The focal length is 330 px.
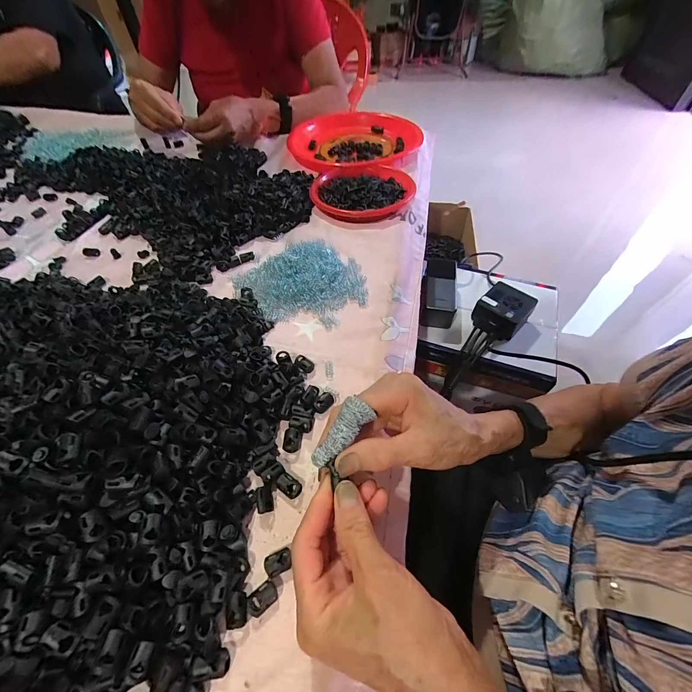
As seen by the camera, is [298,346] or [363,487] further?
[298,346]

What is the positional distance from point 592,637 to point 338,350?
0.28 metres

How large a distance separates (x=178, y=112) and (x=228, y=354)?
56.0cm

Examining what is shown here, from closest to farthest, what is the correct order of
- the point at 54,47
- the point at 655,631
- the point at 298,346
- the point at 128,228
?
1. the point at 655,631
2. the point at 298,346
3. the point at 128,228
4. the point at 54,47

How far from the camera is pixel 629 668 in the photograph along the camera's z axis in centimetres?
18.1

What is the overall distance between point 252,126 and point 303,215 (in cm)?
32.5

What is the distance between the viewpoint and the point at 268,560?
236 millimetres

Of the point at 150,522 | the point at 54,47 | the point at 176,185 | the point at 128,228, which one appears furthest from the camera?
the point at 54,47

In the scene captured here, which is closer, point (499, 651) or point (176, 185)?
point (499, 651)

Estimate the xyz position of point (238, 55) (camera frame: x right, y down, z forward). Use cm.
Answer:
(-26.1, -70.6, 79.6)

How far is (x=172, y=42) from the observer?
73.3 centimetres

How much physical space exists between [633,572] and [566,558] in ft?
0.19

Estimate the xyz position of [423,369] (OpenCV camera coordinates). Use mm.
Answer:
(145, 44, 607)

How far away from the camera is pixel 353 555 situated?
0.19 meters

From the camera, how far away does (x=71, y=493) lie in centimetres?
20.8

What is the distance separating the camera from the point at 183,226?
1.542ft

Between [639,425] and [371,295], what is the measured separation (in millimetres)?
278

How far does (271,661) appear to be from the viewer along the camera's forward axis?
0.21m

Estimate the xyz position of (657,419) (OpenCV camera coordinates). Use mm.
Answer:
(241, 57, 253)

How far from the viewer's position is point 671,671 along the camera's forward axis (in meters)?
0.16

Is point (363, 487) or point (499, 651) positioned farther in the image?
point (499, 651)

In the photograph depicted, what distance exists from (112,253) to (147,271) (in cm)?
8.3

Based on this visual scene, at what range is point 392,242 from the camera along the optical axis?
471 millimetres
